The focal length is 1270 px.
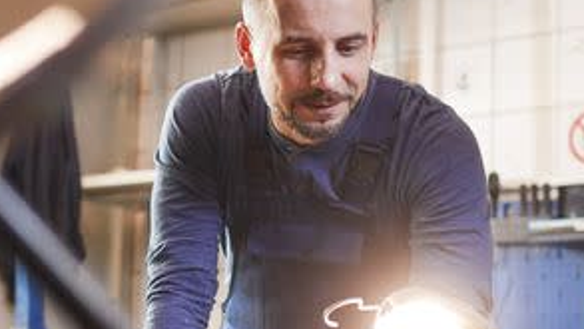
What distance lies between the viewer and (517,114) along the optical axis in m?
4.52

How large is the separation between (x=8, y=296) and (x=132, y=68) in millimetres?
1175

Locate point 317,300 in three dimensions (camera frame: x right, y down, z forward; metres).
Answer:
(0.03, 0.18, 1.70)

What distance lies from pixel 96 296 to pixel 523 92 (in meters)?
4.25

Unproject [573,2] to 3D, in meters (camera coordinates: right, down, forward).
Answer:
(0.98, -0.56, 4.42)

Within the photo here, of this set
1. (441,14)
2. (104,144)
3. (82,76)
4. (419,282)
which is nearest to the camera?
(82,76)

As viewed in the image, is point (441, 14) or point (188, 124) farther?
point (441, 14)

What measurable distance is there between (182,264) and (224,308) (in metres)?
0.17

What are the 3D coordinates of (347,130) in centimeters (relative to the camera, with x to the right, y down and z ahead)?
(7, -4, 166)

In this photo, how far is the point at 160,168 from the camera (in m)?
1.75

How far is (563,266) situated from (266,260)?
7.72 ft

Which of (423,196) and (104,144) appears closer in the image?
(423,196)

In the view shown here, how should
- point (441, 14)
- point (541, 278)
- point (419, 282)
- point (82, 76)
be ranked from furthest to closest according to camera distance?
1. point (441, 14)
2. point (541, 278)
3. point (419, 282)
4. point (82, 76)

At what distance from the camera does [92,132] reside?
5.66 metres

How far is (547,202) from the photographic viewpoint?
4.02m

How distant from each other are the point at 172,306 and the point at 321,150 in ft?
0.92

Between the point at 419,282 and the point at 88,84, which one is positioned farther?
the point at 419,282

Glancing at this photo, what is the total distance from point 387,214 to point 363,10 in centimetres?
28

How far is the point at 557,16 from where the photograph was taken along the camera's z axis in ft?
14.6

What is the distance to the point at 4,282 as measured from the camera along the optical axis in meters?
5.30

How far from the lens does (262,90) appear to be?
167cm

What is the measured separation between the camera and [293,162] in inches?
66.4

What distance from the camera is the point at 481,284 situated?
1.56 meters
